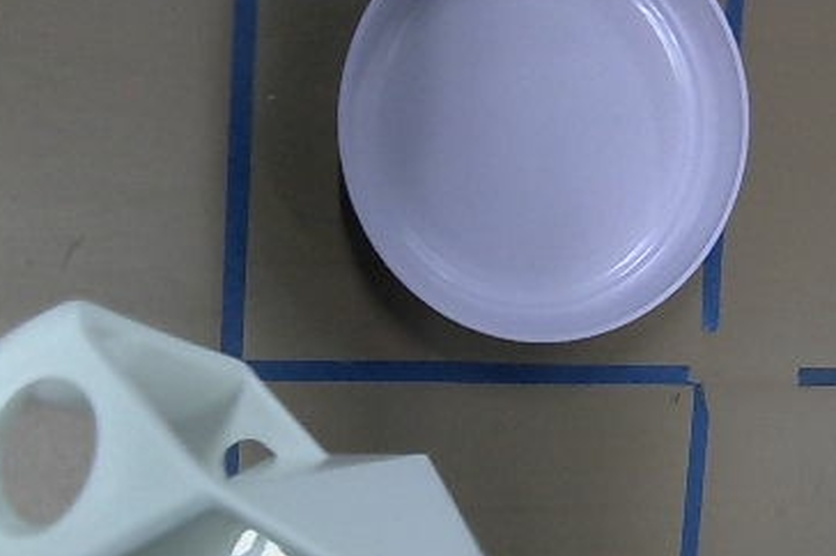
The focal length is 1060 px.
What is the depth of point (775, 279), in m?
0.551
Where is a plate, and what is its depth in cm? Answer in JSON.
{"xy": [543, 113], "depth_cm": 50.1}
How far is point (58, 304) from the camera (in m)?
0.458
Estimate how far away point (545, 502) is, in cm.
53.2
